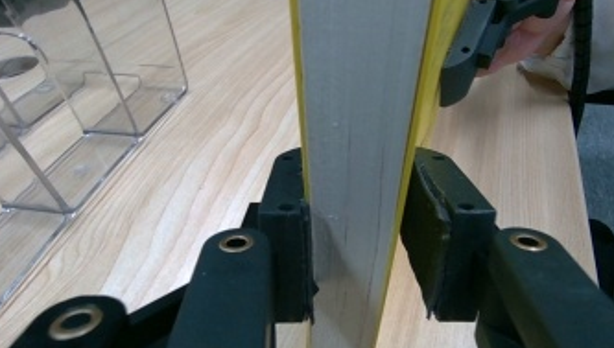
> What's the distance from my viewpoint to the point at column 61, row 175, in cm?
28.4 centimetres.
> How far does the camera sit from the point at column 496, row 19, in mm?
175 millimetres.
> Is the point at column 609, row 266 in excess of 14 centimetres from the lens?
Yes.
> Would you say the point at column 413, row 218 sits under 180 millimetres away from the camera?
Yes.
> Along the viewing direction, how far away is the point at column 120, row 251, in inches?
9.1 inches.
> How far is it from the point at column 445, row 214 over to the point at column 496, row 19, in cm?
13.4 centimetres.
